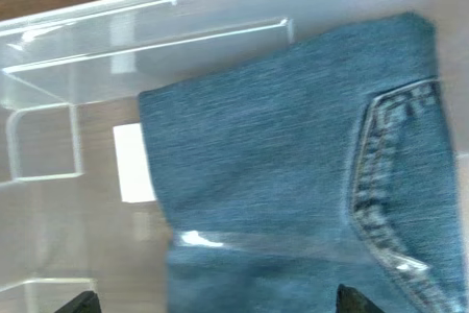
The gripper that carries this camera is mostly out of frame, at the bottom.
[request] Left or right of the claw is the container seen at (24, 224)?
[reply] left
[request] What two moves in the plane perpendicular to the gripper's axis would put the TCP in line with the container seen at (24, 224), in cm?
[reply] left 18.2cm, down 10.5cm
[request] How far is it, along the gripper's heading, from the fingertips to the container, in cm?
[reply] 21.9cm
